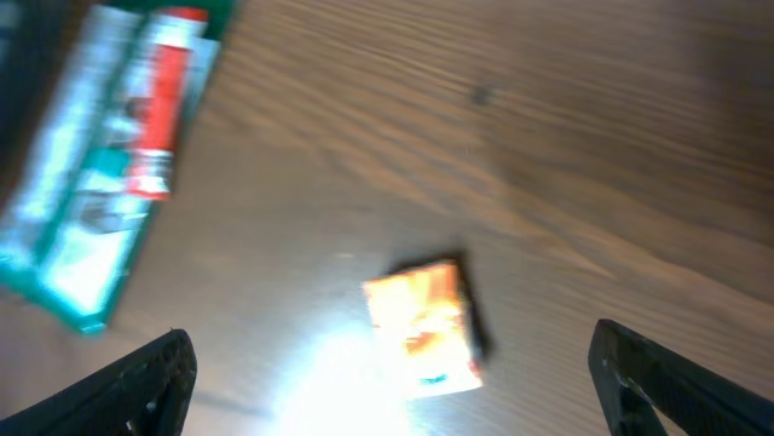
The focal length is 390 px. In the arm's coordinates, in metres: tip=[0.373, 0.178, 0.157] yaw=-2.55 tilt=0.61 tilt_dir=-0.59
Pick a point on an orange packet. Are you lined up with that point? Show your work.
Orange packet: pixel (417, 303)
Spot straight below the gripper: (446, 306)
Offset right in the image ≈ -0.017 m
Offset up in the image ≈ 0.001 m
Image right, in the arm's axes = (cos(yaw), sin(yaw)) = (cos(-2.55), sin(-2.55)) = (-0.830, -0.558)
Image up, in the arm's axes = (-sin(yaw), cos(yaw)) = (0.558, -0.830)
Move = offset right · image right + offset up · image up = -0.017 · (-0.830, -0.558) + 0.001 · (0.558, -0.830) = (0.015, 0.009) m
New position = tip + move = (0.373, 0.178) + (0.015, 0.009) = (0.388, 0.187) m
Distance to move = √(0.015² + 0.009²) = 0.017 m
Lined up (within 0.02 m)? 0.017 < 0.02, so yes
